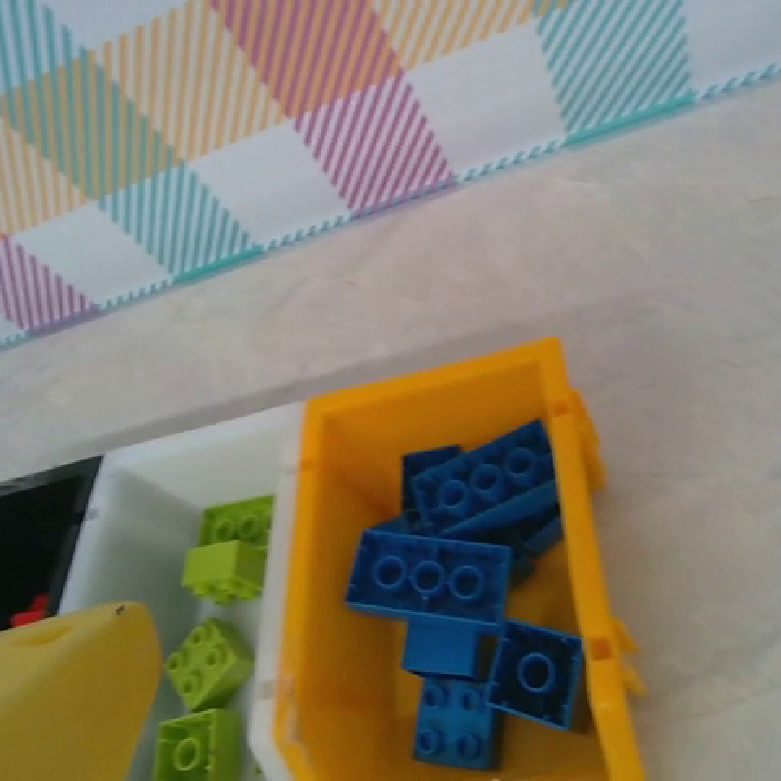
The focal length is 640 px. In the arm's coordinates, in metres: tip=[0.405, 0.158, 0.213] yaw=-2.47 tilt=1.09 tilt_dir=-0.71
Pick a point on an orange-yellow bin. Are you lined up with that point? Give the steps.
Orange-yellow bin: pixel (438, 407)
Spot straight below the gripper: (618, 731)
Gap right in the picture ~ -0.062 m
Gap up in the picture ~ 0.132 m
Picture right, in the arm's axes = (cos(yaw), sin(yaw)) = (cos(-2.47), sin(-2.47)) = (-0.783, -0.622)
Picture up, in the arm's axes = (-sin(yaw), cos(yaw)) = (0.622, -0.783)
Move = gap right * picture right + gap up * picture up = -0.062 * (-0.783, -0.622) + 0.132 * (0.622, -0.783) = (0.131, -0.065) m
Goal = tip + move = (0.405, 0.158) + (0.131, -0.065) = (0.536, 0.093) m
Length of the move = sqrt(0.131**2 + (-0.065)**2) = 0.146 m
Lined up (within 0.02 m)? 0.146 >= 0.02, so no
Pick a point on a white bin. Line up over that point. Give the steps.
White bin: pixel (129, 521)
Spot straight below the gripper: (618, 731)
Gap right in the picture ~ -0.233 m
Gap up in the picture ~ 0.106 m
Picture right, in the arm's axes = (cos(yaw), sin(yaw)) = (cos(-2.47), sin(-2.47)) = (-0.783, -0.622)
Picture up, in the arm's axes = (-sin(yaw), cos(yaw)) = (0.622, -0.783)
Move = gap right * picture right + gap up * picture up = -0.233 * (-0.783, -0.622) + 0.106 * (0.622, -0.783) = (0.248, 0.062) m
Goal = tip + move = (0.405, 0.158) + (0.248, 0.062) = (0.653, 0.220) m
Length of the move = sqrt(0.248**2 + 0.062**2) = 0.256 m
Lined up before the move (within 0.02 m)? 0.256 >= 0.02, so no
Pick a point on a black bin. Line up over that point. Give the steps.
Black bin: pixel (7, 545)
Spot straight below the gripper: (618, 731)
Gap right in the picture ~ -0.340 m
Gap up in the picture ~ 0.112 m
Picture right, in the arm's axes = (cos(yaw), sin(yaw)) = (cos(-2.47), sin(-2.47)) = (-0.783, -0.622)
Picture up, in the arm's axes = (-sin(yaw), cos(yaw)) = (0.622, -0.783)
Move = gap right * picture right + gap up * picture up = -0.340 * (-0.783, -0.622) + 0.112 * (0.622, -0.783) = (0.336, 0.124) m
Goal = tip + move = (0.405, 0.158) + (0.336, 0.124) = (0.741, 0.282) m
Length of the move = sqrt(0.336**2 + 0.124**2) = 0.358 m
Lined up before the move (within 0.02 m)? 0.358 >= 0.02, so no
